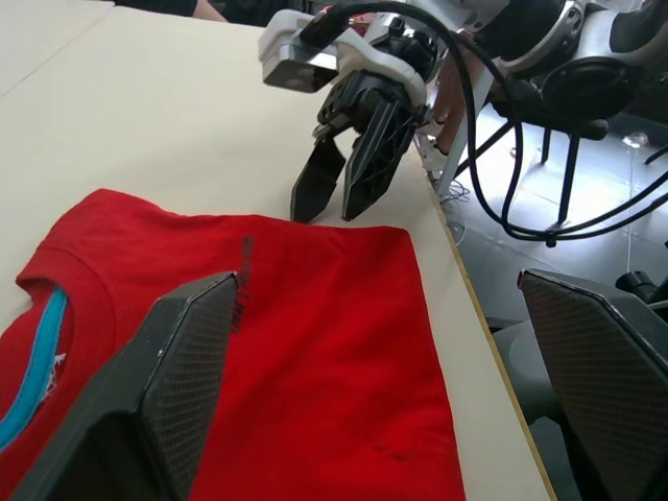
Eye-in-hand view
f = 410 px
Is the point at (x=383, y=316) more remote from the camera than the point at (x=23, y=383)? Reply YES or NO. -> YES.
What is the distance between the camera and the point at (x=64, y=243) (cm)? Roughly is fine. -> 25 centimetres.
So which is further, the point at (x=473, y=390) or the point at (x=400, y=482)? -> The point at (x=473, y=390).
